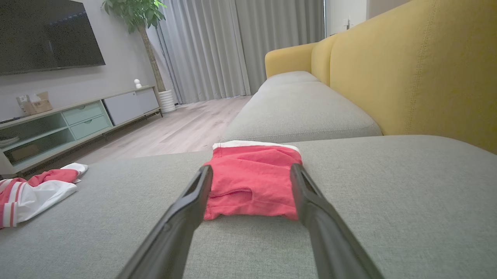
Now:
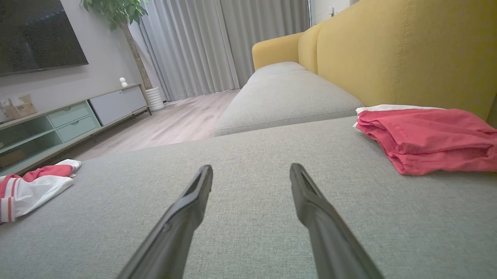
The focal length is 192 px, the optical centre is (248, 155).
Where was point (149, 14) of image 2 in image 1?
[166, 19]
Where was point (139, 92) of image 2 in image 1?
[153, 94]
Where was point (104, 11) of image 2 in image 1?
[123, 14]
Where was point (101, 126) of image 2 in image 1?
[113, 126]
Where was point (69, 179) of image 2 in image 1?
[73, 186]
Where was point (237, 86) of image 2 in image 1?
[248, 93]
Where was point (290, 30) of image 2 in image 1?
[304, 38]
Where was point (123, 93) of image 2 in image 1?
[136, 95]
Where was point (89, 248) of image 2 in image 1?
[83, 267]
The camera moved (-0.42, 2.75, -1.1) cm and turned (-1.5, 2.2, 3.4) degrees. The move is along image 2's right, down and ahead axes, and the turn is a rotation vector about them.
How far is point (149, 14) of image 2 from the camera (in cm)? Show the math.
Same point in image 1: (166, 19)
Lens distortion: small
Corrected for the turn = (166, 19) rotated by (1.5, -2.2, -3.4) degrees = (147, 14)
Disparity in x = 147 - 149 = -2 px, too small to triangulate
Estimated depth: about 327.2 cm
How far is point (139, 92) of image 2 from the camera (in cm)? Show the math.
Same point in image 1: (153, 94)
Lens distortion: small
Corrected for the turn = (153, 94) rotated by (1.5, -2.2, -3.4) degrees = (139, 93)
Disparity in y = 93 - 92 = 1 px, too small to triangulate
Estimated depth: about 280.4 cm
